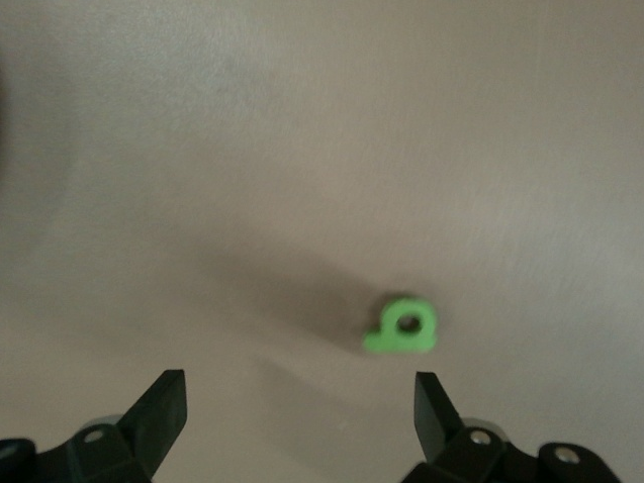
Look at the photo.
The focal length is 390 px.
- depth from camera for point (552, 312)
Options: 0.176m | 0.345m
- 0.176m
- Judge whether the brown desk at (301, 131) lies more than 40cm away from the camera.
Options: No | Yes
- No
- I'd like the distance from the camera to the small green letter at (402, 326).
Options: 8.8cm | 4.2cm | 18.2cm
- 18.2cm
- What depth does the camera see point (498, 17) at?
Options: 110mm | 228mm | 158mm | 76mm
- 158mm
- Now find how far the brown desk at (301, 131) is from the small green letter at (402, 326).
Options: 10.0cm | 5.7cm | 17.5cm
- 10.0cm
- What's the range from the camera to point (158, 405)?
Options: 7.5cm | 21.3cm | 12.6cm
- 12.6cm
